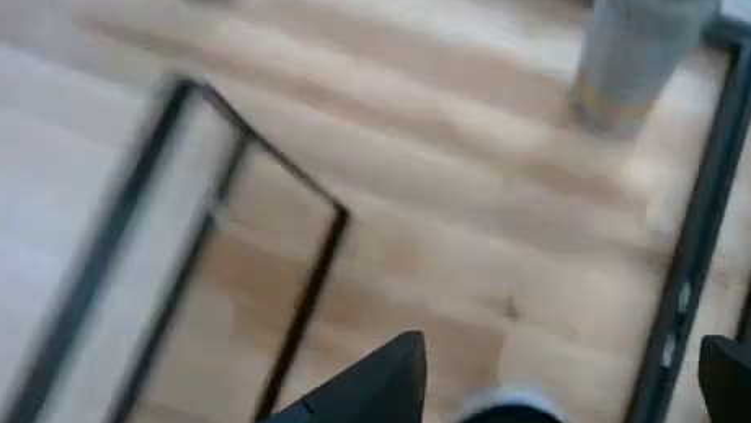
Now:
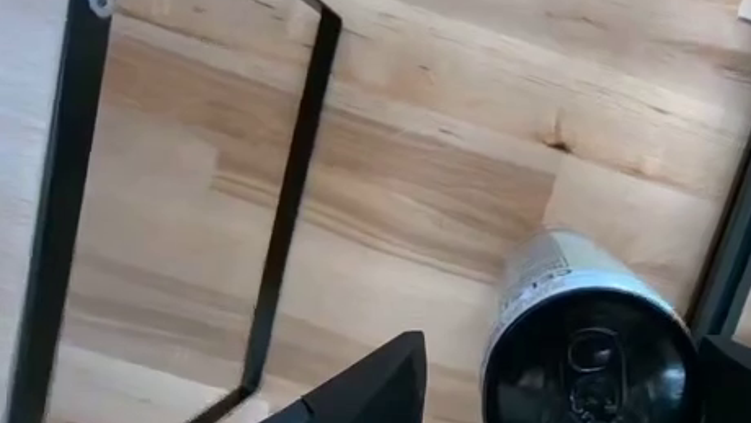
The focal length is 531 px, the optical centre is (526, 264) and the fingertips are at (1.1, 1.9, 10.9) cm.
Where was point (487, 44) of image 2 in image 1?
[460, 237]
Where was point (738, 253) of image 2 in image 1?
[650, 403]
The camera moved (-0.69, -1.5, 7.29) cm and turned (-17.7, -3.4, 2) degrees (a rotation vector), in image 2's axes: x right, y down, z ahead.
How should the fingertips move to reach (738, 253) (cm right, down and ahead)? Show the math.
Match in image 1: (650, 403)
Lens distortion: small
With the camera's turn undone = (650, 403) rotated by (17.7, 3.4, -2) degrees = (682, 232)
Shift in x = 682 - 738 = -56 px
Pixels from centre = 682 - 526 = 156 px
Depth = (focal length * move right - pixels from centre * move ahead) / shift = (531 * (-0.69) - 156 * 7.29) / (-56) = (-366.39 - 1137.24) / (-56) = -1503.63 / (-56) = 26.9 cm
Right of the camera = (x - centre x) * depth / focal length = (738 - 526) * 26.9 / 531 = 10.7 cm
Down from the camera = (y - centre y) * depth / focal length = (253 - 264) * 26.9 / 531 = -0.6 cm
Offset = (right, down, depth) - fingertips = (10.7, -0.6, 26.9) - (1.1, 1.9, 10.9) = (9.6, -2.5, 16.0) cm
Would the fingertips close on that exact spot? no
